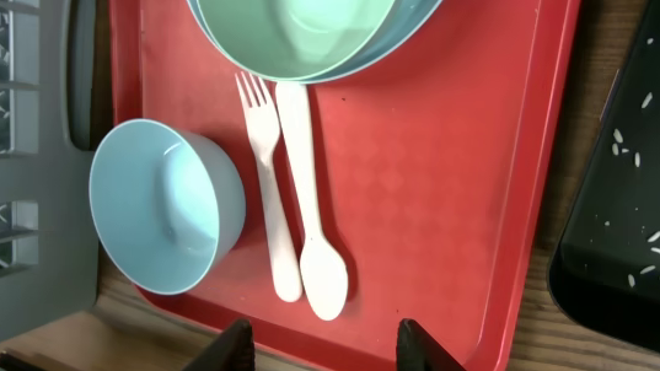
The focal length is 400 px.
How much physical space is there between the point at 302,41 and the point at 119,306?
0.300 metres

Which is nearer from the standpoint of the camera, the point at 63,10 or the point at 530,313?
the point at 530,313

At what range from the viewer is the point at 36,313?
0.306 metres

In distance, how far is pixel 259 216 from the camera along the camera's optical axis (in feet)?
0.932

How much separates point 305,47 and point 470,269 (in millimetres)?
165

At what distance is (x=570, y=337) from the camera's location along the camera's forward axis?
21.7 cm

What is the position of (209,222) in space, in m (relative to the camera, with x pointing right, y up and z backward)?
(-0.092, -0.029, -0.304)

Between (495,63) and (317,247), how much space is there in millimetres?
148

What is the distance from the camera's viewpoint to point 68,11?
282 millimetres

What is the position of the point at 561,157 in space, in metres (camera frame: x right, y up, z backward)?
(0.119, 0.014, -0.205)

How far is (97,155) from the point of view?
0.273 m

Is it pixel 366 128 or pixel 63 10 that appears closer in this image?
pixel 366 128

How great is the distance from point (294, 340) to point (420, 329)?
22.0cm

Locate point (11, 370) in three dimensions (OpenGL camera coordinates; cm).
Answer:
(-36.6, -21.3, -44.6)

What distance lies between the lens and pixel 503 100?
210 mm

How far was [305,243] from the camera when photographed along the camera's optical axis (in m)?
0.262

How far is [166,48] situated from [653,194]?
31.2cm

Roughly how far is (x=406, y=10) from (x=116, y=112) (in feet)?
0.764

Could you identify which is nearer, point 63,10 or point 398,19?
point 398,19

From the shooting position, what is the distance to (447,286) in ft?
0.780

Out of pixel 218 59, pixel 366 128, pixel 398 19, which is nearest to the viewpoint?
pixel 398 19

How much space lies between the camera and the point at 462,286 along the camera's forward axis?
234 mm

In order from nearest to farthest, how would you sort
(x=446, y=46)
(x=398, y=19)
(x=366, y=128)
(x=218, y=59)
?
1. (x=398, y=19)
2. (x=446, y=46)
3. (x=366, y=128)
4. (x=218, y=59)
